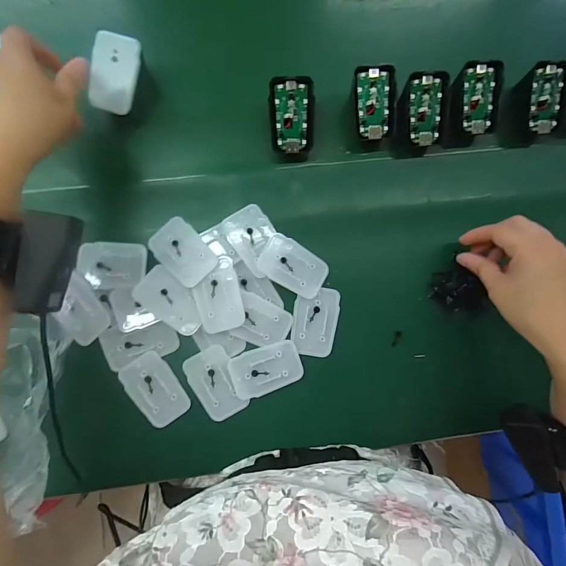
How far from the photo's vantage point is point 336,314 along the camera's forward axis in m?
0.352

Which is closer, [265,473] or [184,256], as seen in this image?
[265,473]

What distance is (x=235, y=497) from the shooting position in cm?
20.6

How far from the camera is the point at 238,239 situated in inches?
13.56

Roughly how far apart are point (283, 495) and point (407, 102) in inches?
14.34

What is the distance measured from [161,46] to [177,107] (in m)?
0.107

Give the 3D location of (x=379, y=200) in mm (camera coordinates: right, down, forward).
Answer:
(120, -102, 426)

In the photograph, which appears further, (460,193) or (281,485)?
(460,193)

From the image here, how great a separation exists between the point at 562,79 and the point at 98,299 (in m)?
0.516

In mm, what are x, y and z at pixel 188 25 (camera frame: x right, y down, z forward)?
(-183, -501, 666)

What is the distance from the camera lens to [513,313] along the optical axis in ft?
0.952

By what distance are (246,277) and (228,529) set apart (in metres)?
0.212

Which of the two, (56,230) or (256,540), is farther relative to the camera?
(56,230)

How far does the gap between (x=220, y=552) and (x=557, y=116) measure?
0.487 metres

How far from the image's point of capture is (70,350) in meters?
0.342

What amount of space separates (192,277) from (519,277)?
289 millimetres

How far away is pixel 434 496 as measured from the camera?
212 millimetres

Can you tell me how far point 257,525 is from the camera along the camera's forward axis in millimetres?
195

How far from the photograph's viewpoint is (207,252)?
333 mm

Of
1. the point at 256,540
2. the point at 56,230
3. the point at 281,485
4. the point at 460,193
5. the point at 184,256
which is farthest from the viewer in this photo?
the point at 460,193

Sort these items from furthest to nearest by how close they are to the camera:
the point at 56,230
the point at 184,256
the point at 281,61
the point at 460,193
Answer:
the point at 281,61 > the point at 460,193 > the point at 184,256 > the point at 56,230

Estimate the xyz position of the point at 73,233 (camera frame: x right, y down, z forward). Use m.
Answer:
(-0.149, -0.035, 0.244)

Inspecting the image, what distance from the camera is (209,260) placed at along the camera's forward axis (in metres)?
0.333
